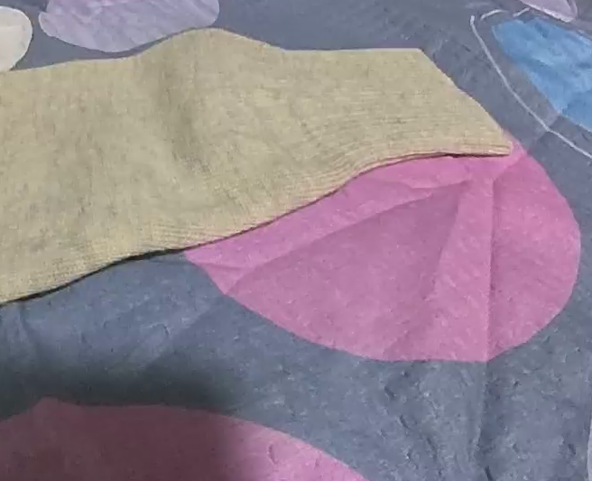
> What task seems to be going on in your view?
It may be handling or folding a beige knitted cloth item, but no action is visible in this photo.
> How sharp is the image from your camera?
It is somewhat soft and grainy, though the main shapes and some fabric texture are still visible.
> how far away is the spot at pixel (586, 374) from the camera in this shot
12.2 centimeters
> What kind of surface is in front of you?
Grey fabric with pink, blue and pale shapes
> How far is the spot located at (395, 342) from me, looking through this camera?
12.2 centimeters
